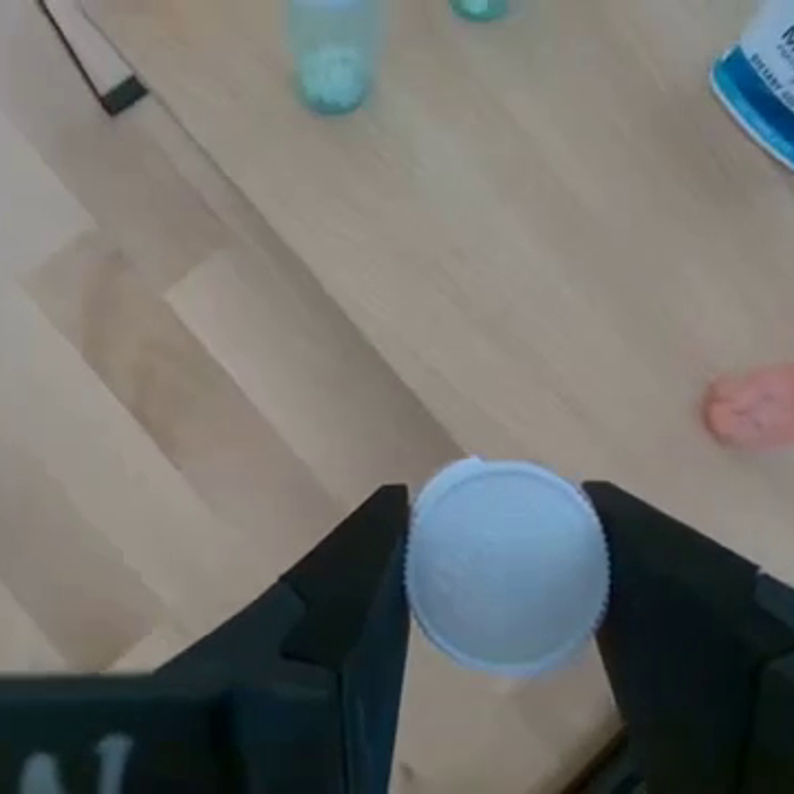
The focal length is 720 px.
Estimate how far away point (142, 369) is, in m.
0.350
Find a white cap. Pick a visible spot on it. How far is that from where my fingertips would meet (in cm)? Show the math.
Where the fingertips would meet: pixel (504, 519), depth: about 10.9 cm
White cap: pixel (506, 552), depth: about 9.4 cm
Ahead = object depth - fingertip depth = 9.4 - 10.9 = -1.5 cm
Right of the fingertips: about -0.1 cm
Down from the fingertips: about 0.2 cm
Distance = sqrt(ahead^2 + right^2 + down^2) = sqrt((-1.5)^2 + (-0.1)^2 + 0.2^2) = 1.5 cm
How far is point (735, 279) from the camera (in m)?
0.231
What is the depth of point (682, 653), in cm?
7.3
